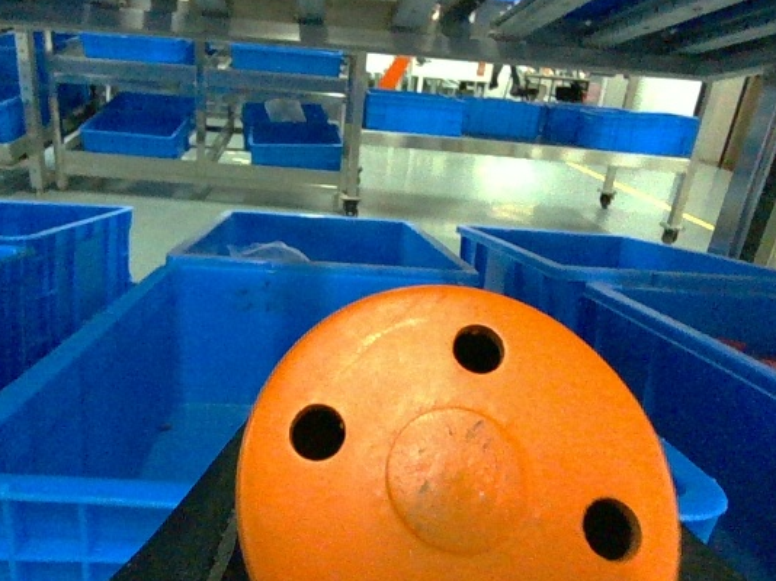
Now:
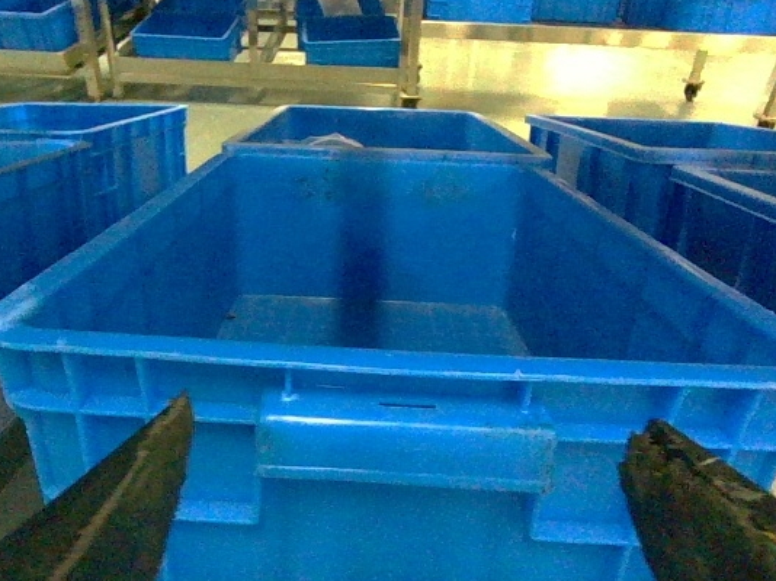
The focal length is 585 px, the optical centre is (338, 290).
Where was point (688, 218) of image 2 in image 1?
[600, 332]
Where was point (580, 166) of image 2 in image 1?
[505, 279]
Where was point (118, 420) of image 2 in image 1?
[53, 565]
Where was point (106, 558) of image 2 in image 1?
on the gripper
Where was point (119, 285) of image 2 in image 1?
[59, 411]
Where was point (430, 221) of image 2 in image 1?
hidden
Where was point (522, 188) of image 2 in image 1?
hidden
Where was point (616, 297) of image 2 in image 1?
hidden
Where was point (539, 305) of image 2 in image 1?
hidden
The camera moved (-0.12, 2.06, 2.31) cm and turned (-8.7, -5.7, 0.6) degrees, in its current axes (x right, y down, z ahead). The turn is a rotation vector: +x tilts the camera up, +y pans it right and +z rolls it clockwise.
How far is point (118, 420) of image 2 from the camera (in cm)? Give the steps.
Match in image 1: (53, 565)
Lens distortion: small
Corrected for the turn = (53, 565) rotated by (8.7, 5.7, -0.6) degrees = (137, 457)
Disparity in y = 457 - 420 = 37 px
Pixels from centre = 457 - 290 = 167 px
Depth = (focal length · move down - pixels from centre · move ahead) / disparity = (585 · 2.06 - 167 · 2.31) / 37 = (1205.1 - 385.77) / 37 = 819.33 / 37 = 22.1 cm
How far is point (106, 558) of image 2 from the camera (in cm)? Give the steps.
Match in image 1: it moves with the camera, so can't triangulate
Depth ≈ 7.2 cm
